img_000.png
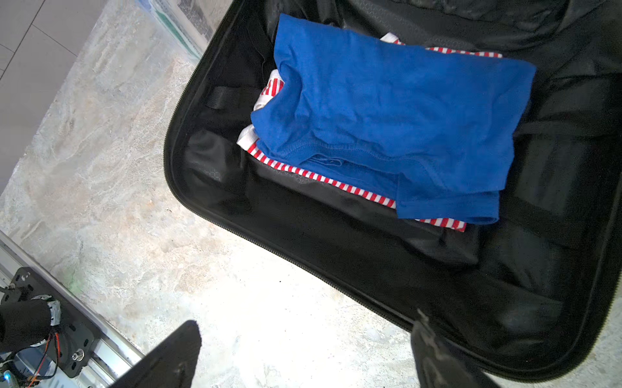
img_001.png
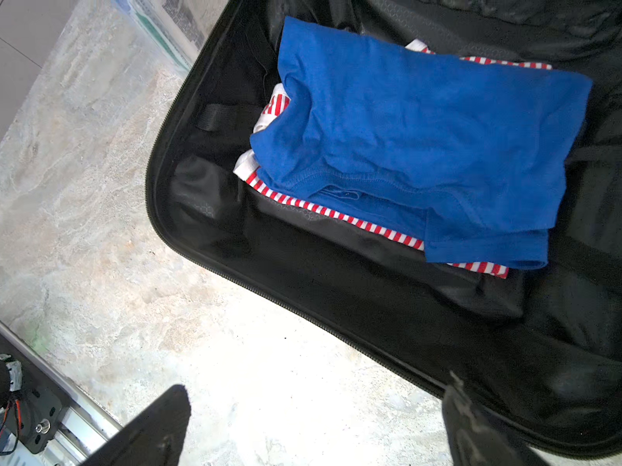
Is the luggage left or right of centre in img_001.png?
right
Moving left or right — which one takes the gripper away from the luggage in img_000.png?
left
